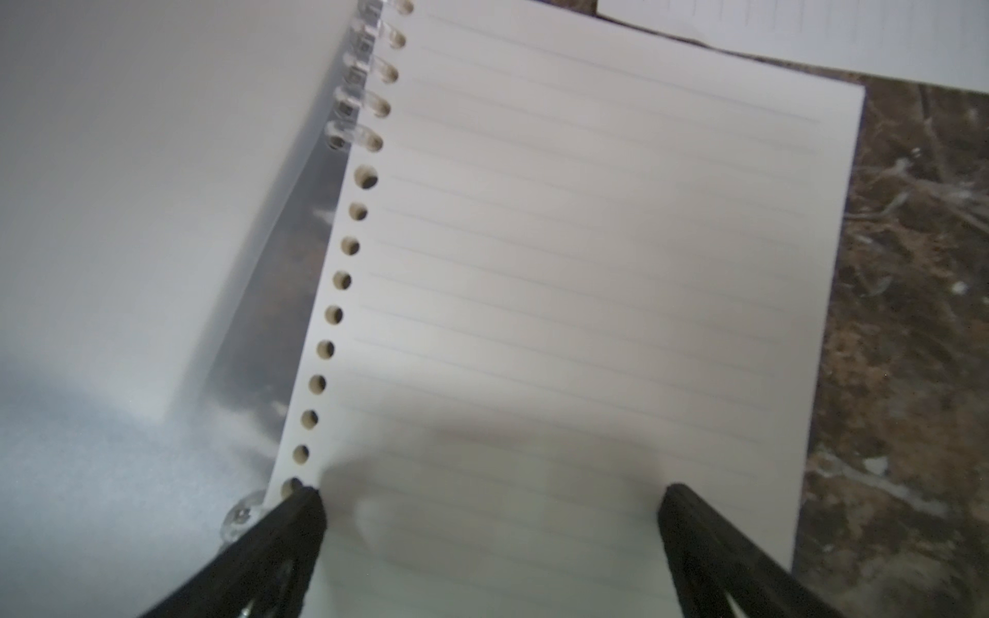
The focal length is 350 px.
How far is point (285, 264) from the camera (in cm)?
10.2
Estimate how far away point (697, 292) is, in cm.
10.4
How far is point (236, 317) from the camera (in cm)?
10.1
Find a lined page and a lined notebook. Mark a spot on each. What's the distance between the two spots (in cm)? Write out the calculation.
Lined page: pixel (877, 37), depth ≈ 11.2 cm
Lined notebook: pixel (568, 323), depth ≈ 10.2 cm
Offset in the image plane ≈ 13.4 cm
Depth offset = 11.2 − 10.2 = 1.0 cm
Distance = √(offset in the image plane² + depth offset²) = √(13.4² + 1.0²) = 13.4 cm
